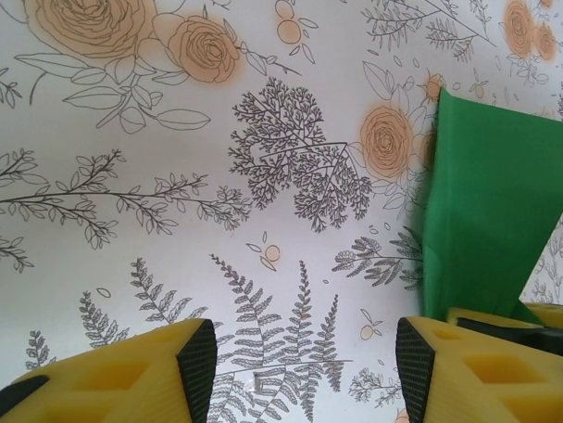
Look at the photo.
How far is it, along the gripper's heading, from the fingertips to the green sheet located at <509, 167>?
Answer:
5.1in
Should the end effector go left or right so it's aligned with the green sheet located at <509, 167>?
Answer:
right
